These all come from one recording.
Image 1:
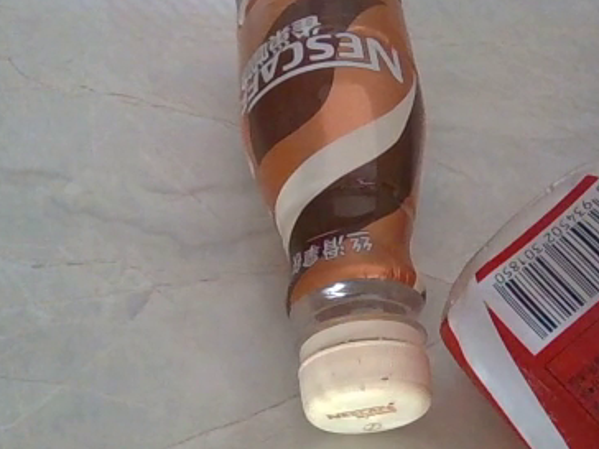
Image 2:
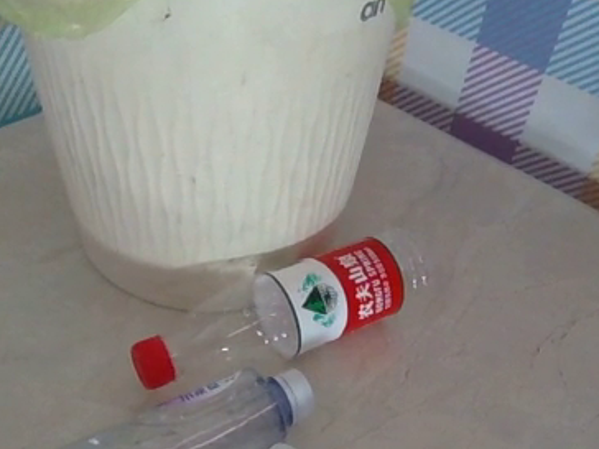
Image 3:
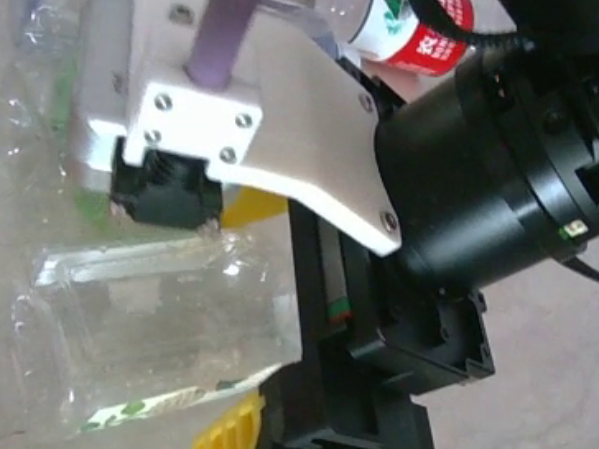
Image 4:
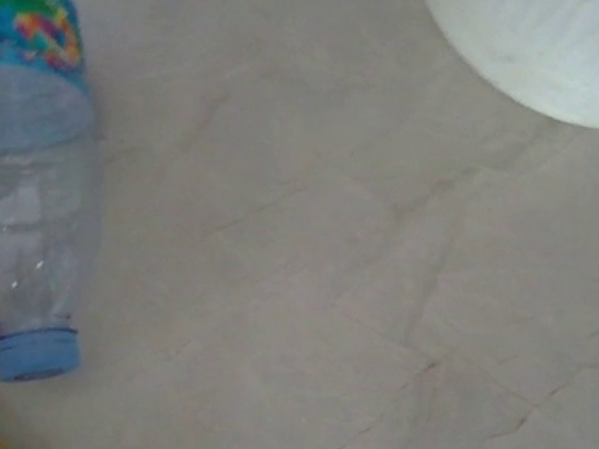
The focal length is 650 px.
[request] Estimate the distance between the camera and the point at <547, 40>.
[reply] Around 12.6 inches
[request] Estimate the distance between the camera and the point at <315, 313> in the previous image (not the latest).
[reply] Around 6.2 inches
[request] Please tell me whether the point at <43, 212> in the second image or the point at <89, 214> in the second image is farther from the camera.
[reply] The point at <43, 212> in the second image
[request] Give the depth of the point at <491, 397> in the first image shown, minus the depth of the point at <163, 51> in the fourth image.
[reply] -8.5 inches
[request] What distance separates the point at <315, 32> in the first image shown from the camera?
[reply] Around 7.5 inches
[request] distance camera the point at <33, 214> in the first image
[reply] Around 8.4 inches
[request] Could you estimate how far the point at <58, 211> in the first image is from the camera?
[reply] Around 8.4 inches
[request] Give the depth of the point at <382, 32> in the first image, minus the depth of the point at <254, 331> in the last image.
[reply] -4.5 inches
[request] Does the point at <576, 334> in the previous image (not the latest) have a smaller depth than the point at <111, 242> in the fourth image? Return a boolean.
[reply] False
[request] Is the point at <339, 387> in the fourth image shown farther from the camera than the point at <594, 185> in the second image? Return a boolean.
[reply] False
